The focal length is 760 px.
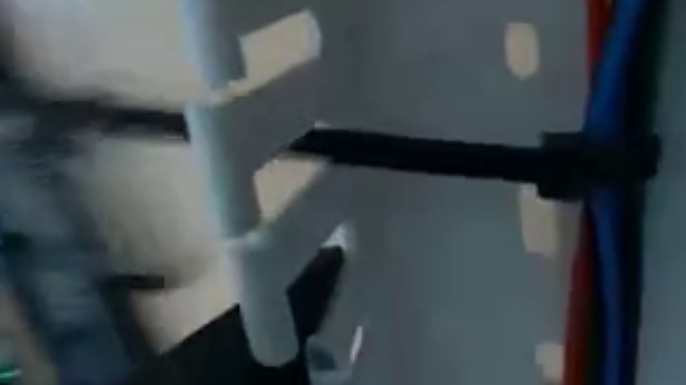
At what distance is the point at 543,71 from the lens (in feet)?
0.332

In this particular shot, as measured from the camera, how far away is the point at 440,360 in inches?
4.07

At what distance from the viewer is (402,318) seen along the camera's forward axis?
103 mm

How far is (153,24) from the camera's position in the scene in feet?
0.948

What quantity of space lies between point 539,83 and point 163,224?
11.13 inches

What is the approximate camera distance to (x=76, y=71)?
398mm

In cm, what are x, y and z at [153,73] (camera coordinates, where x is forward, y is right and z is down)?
(30.8, -7.1, -4.6)

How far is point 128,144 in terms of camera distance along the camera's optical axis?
1.204 ft

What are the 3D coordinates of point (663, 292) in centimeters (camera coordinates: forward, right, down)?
(9.1, 4.0, 1.3)

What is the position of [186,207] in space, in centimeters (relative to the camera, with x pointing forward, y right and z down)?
(33.0, -6.2, 0.6)

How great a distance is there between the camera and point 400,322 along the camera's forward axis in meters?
0.103

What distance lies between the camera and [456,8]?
102 mm

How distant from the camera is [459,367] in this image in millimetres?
104

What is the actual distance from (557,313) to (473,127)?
0.092ft
